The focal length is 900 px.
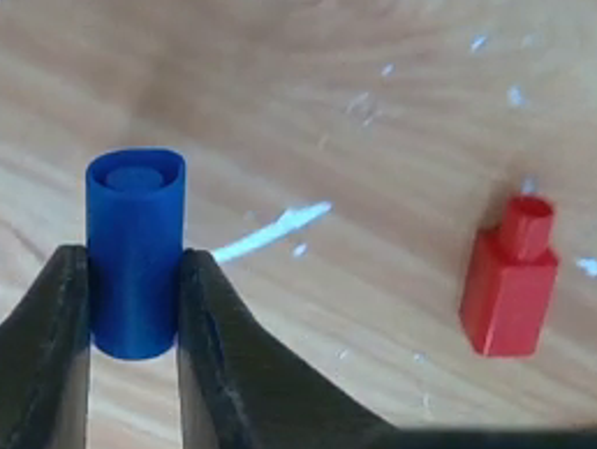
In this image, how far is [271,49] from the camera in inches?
6.19

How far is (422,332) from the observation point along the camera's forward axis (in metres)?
0.203

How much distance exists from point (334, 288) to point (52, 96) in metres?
0.072

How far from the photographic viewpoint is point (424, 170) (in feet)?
0.584

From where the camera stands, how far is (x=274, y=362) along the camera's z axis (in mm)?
99

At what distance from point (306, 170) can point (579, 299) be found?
70 millimetres

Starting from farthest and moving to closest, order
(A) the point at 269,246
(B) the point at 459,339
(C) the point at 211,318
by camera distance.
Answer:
(B) the point at 459,339
(A) the point at 269,246
(C) the point at 211,318

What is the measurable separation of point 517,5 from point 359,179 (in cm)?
4.2

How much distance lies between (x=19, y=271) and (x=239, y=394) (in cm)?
10.1

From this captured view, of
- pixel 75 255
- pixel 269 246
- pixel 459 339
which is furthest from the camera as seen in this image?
pixel 459 339

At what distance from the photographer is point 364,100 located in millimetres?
167

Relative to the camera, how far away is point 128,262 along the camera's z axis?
0.440 ft

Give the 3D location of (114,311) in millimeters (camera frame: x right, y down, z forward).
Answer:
(-29, 14, 139)

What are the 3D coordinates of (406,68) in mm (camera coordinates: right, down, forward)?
(19, -28, 164)

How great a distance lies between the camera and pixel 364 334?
0.660ft

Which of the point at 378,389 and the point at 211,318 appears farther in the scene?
the point at 378,389

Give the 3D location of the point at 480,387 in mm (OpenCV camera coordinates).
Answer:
(40, 36, 216)

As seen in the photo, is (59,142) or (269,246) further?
(269,246)

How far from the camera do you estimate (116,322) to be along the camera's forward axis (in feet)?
0.461

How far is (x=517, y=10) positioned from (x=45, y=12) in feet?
0.267

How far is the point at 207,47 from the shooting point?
155 mm

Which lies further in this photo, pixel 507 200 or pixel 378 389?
pixel 378 389

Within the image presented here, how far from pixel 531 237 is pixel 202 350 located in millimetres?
94
